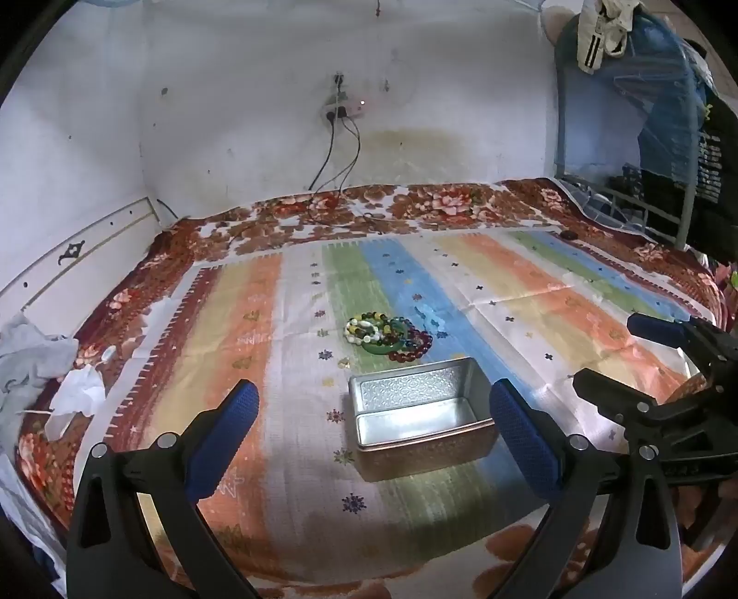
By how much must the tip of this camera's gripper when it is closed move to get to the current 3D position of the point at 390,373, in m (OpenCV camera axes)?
(0.017, 0.039, 0.163)

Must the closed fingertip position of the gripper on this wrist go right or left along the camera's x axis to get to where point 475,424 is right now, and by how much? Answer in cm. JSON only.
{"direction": "right", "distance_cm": 9.0}

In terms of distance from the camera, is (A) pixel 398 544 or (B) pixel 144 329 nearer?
(A) pixel 398 544

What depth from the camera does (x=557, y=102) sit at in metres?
1.041

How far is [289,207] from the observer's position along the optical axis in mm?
1111

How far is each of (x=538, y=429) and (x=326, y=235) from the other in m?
0.887

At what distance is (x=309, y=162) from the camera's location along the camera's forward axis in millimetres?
1102

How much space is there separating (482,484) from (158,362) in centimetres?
53.1

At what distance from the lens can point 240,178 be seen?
107.7 centimetres

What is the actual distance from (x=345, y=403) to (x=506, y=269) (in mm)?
523

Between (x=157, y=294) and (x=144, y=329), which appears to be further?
(x=157, y=294)

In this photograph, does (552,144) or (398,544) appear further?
(552,144)

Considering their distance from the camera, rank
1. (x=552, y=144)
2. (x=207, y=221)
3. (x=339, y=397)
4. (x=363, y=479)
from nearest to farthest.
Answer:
1. (x=363, y=479)
2. (x=339, y=397)
3. (x=207, y=221)
4. (x=552, y=144)

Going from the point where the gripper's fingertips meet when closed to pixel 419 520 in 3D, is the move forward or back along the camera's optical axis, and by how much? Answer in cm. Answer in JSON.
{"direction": "forward", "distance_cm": 7.6}

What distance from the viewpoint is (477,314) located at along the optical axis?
1.619 ft

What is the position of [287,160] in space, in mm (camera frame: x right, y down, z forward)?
(-378, -626, 1079)

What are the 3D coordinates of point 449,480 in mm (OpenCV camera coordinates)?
(76, 179, 240)

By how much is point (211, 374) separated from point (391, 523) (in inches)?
13.10

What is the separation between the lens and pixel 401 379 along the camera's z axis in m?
0.301

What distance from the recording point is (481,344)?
0.421m

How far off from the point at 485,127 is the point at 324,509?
1507mm

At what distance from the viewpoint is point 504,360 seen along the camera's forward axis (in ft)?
1.258

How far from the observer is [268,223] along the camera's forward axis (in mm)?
992

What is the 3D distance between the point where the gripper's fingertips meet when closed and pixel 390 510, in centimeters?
18.4

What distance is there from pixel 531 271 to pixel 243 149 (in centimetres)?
119.6

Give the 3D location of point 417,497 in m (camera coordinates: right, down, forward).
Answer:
(0.042, 0.188, 0.228)

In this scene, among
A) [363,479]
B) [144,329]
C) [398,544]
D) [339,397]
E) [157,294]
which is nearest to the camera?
[398,544]
